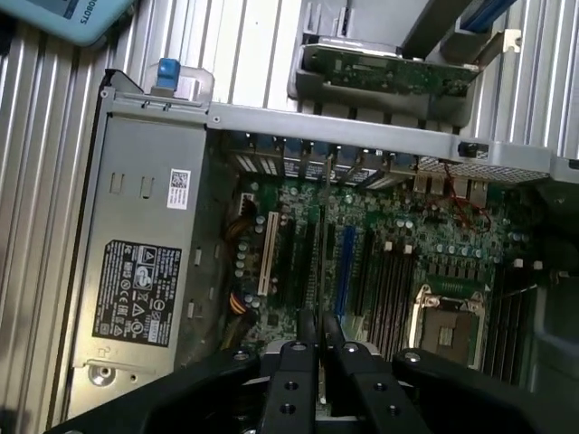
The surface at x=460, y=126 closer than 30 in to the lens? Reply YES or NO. YES.
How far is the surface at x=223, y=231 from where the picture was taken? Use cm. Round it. 34 cm.
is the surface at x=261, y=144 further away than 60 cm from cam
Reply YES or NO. NO.
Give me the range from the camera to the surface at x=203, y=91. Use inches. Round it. 10 in.
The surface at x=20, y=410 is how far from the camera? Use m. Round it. 0.39 m.
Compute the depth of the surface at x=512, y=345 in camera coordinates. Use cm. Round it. 37 cm.
